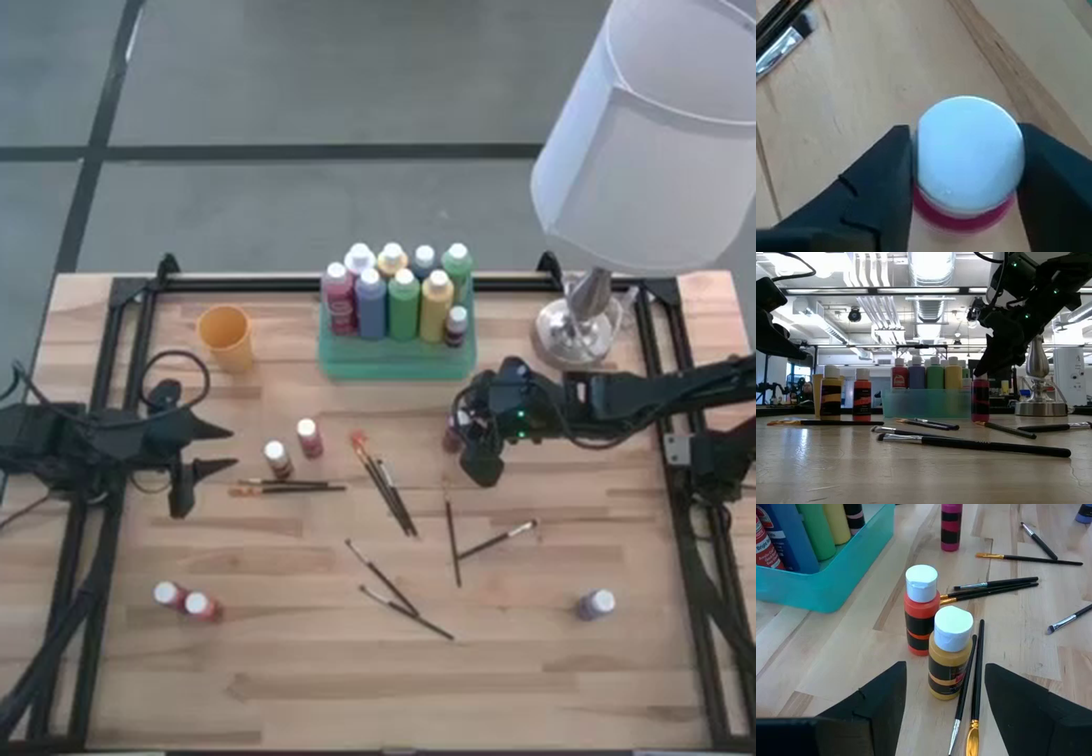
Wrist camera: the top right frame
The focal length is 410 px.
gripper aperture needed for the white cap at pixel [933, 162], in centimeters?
2.4 cm
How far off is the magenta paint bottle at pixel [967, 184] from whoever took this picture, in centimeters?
9.0 cm
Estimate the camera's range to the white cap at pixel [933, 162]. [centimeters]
9.1 cm
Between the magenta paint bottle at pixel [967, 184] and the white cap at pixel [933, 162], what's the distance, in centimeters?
0.9 cm
